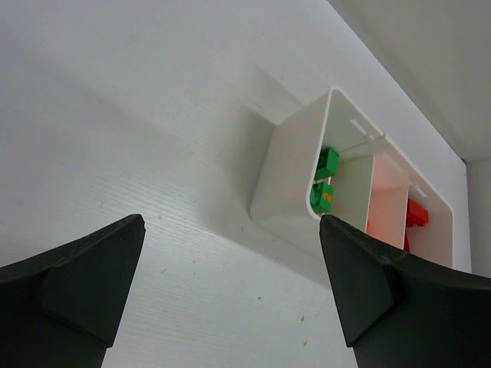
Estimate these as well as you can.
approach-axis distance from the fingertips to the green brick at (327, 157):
0.178m
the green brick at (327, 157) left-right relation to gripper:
right
